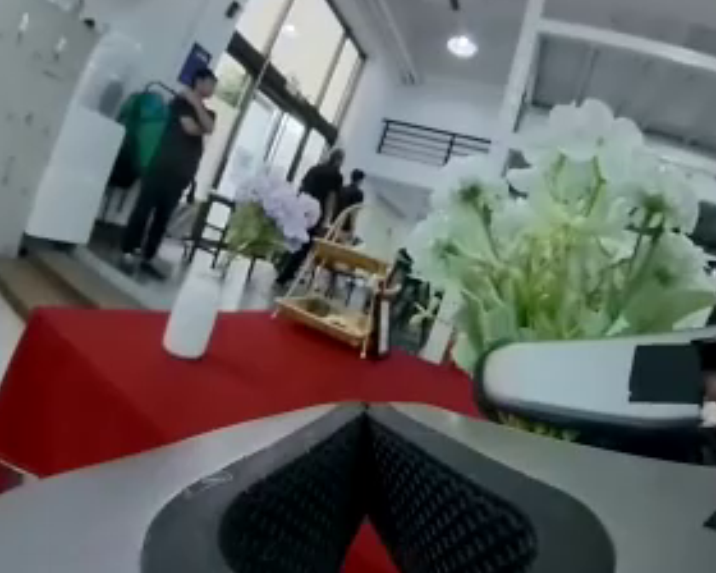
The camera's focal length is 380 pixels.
Distance to the spot at (44, 203) exceeds distance to the spot at (195, 487) by how much, in centimeters?
Answer:
around 226 centimeters
From the camera's point of view, which is nearer: the spot at (34, 236) or the spot at (333, 546)?
Answer:
the spot at (333, 546)
Range to the spot at (139, 90), in centimeters?
Answer:
around 292 centimeters
Say which is nearer to the lens: the spot at (259, 1) or the spot at (379, 369).
Answer:
the spot at (379, 369)
How far from the spot at (195, 487) is the spot at (139, 90), in centimeters?
Answer:
around 389 centimeters
Please determine how far apart the spot at (34, 236) and the spot at (379, 369) are. Use centimeters.
Answer:
around 295 centimeters
